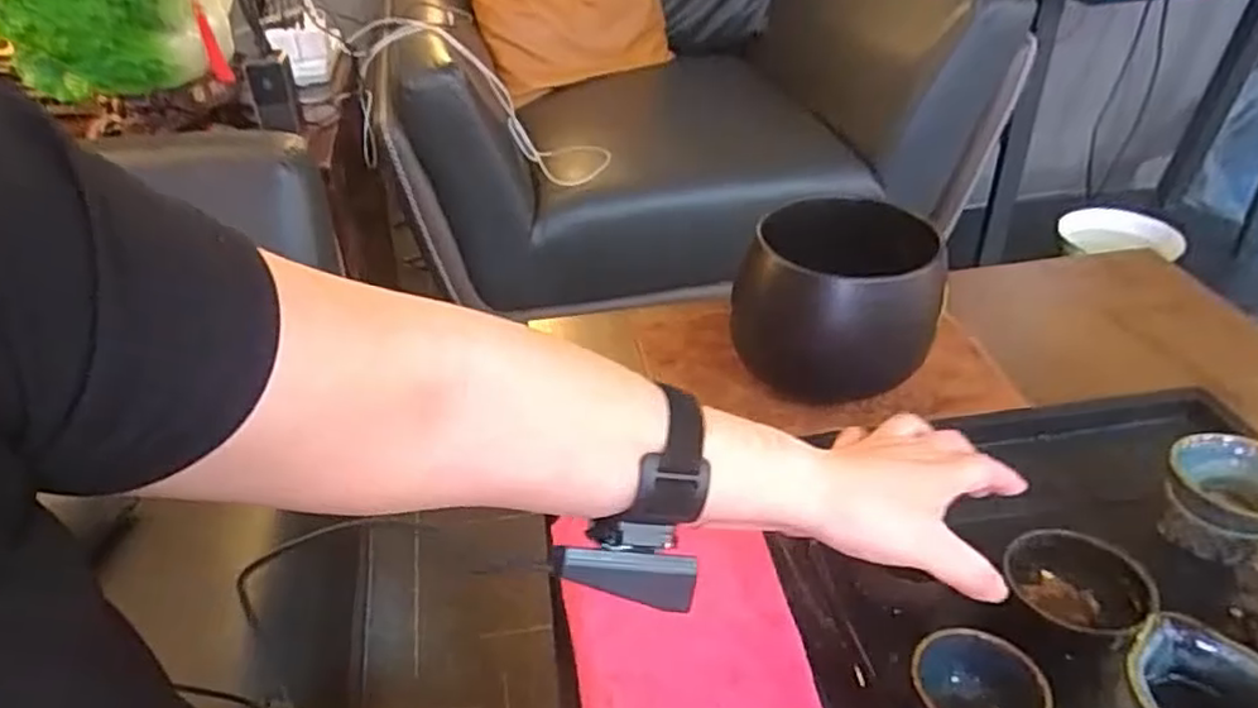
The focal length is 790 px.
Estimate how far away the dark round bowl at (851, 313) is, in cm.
60.7
